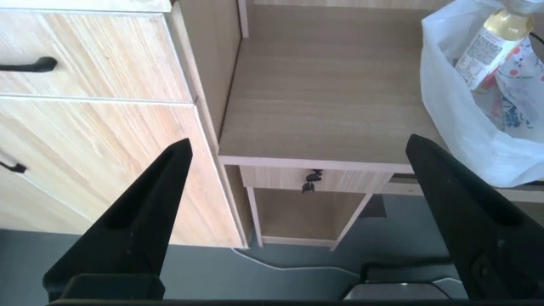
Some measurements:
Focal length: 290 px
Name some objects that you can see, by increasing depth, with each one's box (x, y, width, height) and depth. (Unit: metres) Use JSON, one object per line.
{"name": "light wooden cabinet", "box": [0, 0, 251, 247], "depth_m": 0.387}
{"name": "white plastic bag", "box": [421, 0, 123, 187], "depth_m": 0.391}
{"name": "plastic bottle", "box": [456, 0, 88, 90], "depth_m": 0.450}
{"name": "small key", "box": [306, 170, 16, 12], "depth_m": 0.503}
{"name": "small key", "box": [302, 182, 12, 11], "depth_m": 0.517}
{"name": "wooden desk", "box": [219, 0, 226, 249], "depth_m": 0.534}

